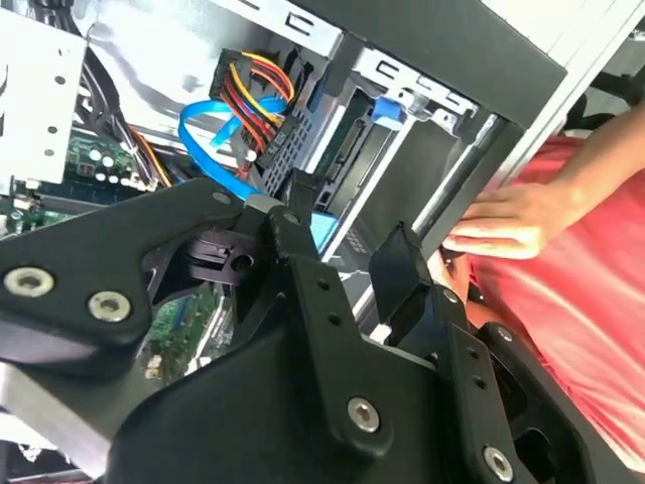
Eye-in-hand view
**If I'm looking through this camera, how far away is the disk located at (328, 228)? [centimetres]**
approx. 24.6 centimetres

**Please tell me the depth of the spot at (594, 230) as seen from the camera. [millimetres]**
approx. 612 millimetres

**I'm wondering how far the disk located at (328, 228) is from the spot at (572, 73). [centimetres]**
approx. 40.0 centimetres

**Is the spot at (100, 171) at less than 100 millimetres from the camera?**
no

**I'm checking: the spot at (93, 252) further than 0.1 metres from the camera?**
no

